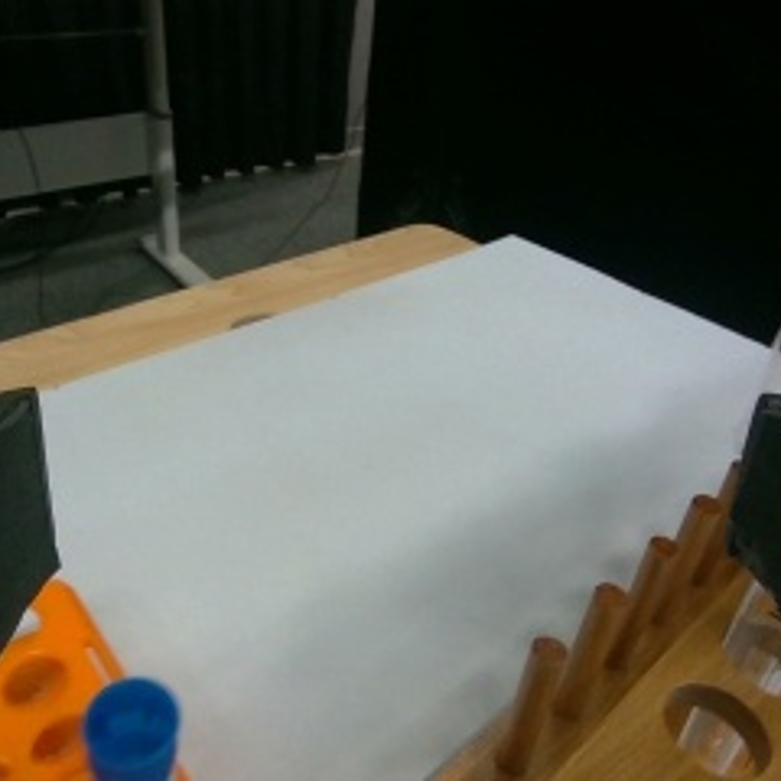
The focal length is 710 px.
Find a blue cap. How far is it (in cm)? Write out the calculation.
Location: (131, 711)
Opposite edges: (86, 728), (177, 728)
Size in the image = 177 - 86 = 91 px
Physical size: about 1.5 cm
Distance from the camera = focal length * physical size / size in the image = 710 * 1.5 / 91 = 11.7 cm
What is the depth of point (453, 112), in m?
1.308
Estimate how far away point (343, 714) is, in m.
0.248
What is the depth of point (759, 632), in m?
0.170
